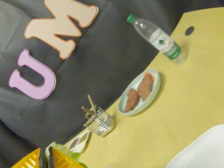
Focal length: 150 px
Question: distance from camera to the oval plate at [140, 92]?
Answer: It's roughly 0.545 meters from the lens.

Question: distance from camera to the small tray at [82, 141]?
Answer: It's roughly 0.643 meters from the lens.

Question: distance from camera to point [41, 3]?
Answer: It's roughly 0.683 meters from the lens.

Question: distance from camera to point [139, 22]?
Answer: It's roughly 0.426 meters from the lens.

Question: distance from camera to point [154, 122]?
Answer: It's roughly 0.389 meters from the lens.

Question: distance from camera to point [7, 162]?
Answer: It's roughly 0.644 meters from the lens.

